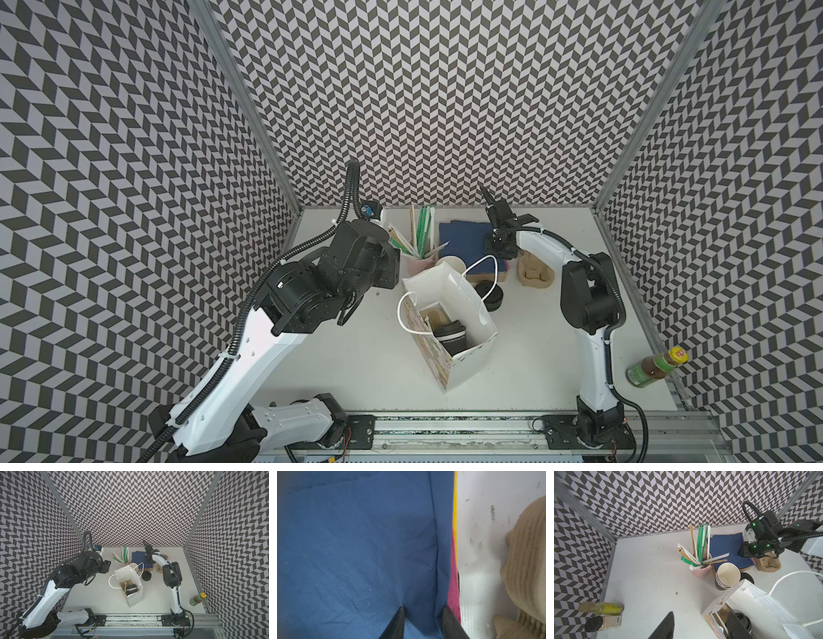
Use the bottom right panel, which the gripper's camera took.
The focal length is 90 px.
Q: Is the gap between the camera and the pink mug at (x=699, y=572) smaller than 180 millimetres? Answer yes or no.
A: no
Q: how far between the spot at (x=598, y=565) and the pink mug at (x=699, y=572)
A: about 532 millimetres
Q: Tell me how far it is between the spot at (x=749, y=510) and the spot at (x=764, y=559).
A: about 339 millimetres
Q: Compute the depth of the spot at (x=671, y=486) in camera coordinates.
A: about 441 millimetres
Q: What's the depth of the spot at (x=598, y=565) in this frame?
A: about 492 millimetres
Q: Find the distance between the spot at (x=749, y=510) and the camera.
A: about 650 millimetres
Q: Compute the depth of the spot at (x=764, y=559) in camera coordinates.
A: about 524 millimetres
